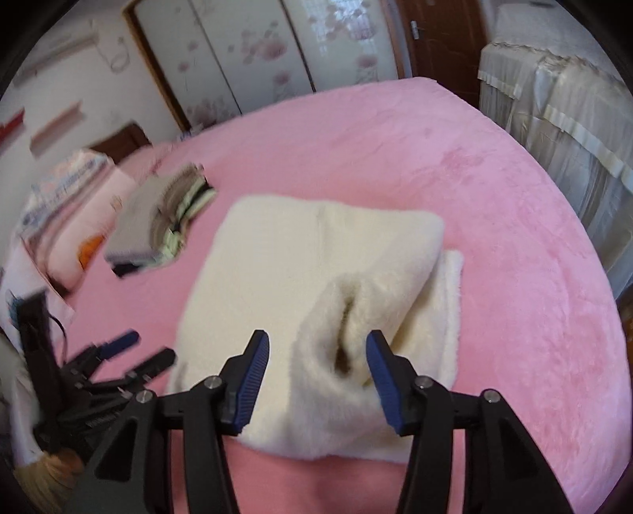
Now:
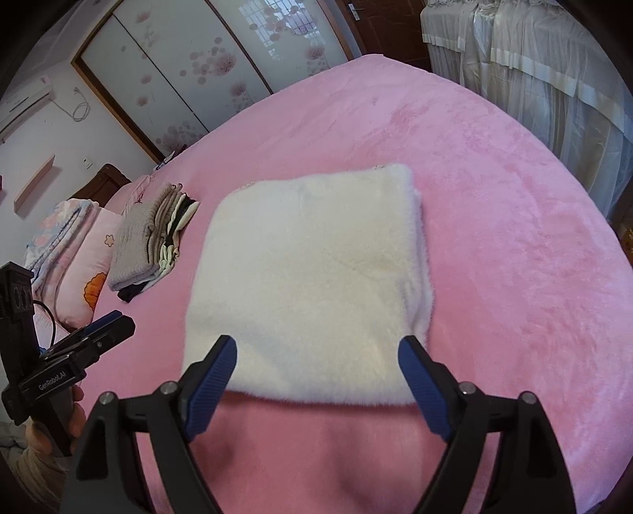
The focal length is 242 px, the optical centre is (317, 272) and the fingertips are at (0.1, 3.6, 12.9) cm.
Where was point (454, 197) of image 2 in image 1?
[497, 276]
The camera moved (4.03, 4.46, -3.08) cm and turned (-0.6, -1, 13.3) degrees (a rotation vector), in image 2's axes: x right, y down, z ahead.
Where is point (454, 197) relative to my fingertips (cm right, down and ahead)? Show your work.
Same point in image 1: (497, 276)
Lens distortion: too large to triangulate
Estimated depth ≈ 25.0 cm
Right of the camera ≈ 16.7 cm
Down from the camera ≈ -9.0 cm
From the fingertips = (right, down, depth) - fingertips = (16.7, -9.0, 25.0) - (0.1, 3.6, 12.9) = (16.6, -12.6, 12.1) cm
Between the fingers? no
